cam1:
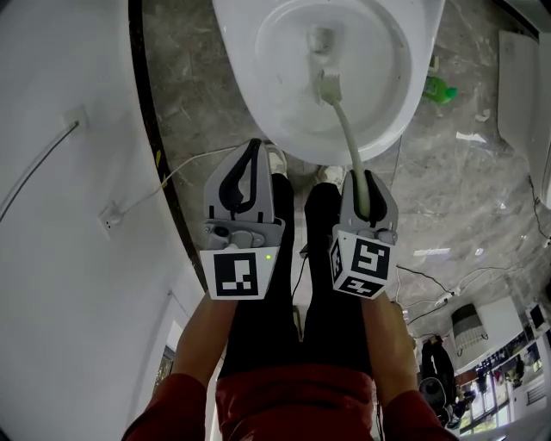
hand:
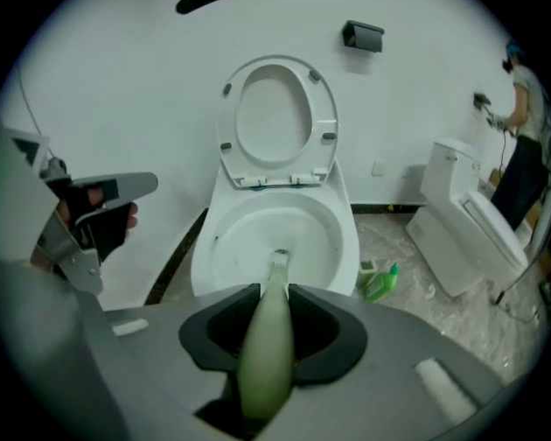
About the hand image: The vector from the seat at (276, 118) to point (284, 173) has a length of one hundred sixty-nine millimetres.
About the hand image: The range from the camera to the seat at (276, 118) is three hundred thirty-two millimetres.
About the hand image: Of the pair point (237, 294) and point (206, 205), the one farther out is point (206, 205).
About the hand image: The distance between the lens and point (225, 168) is four hundred nine millimetres.
